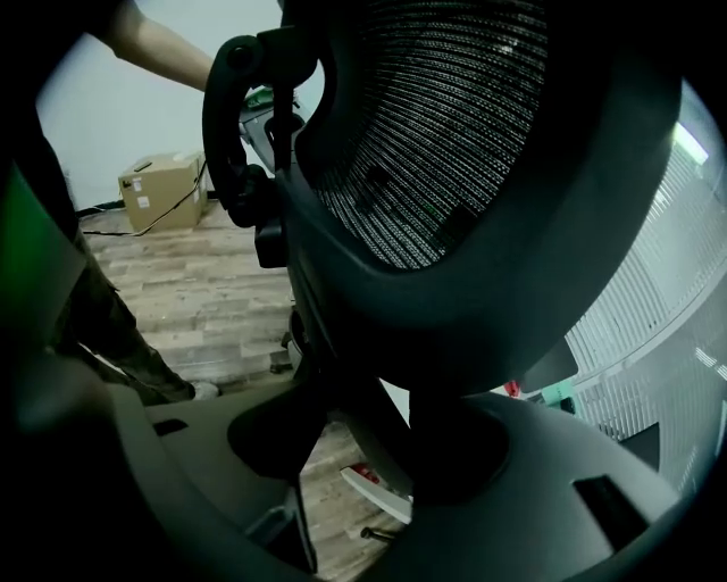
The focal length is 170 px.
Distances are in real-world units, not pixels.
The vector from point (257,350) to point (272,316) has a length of 0.240 metres.
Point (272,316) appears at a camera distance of 1.033 metres.
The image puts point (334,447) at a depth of 0.760 metres.
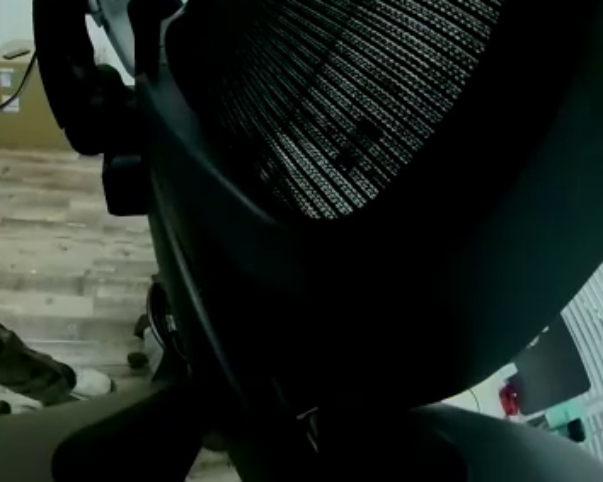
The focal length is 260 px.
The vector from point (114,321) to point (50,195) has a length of 0.805 metres.
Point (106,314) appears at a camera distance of 0.827 metres.
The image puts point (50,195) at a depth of 0.945 metres.
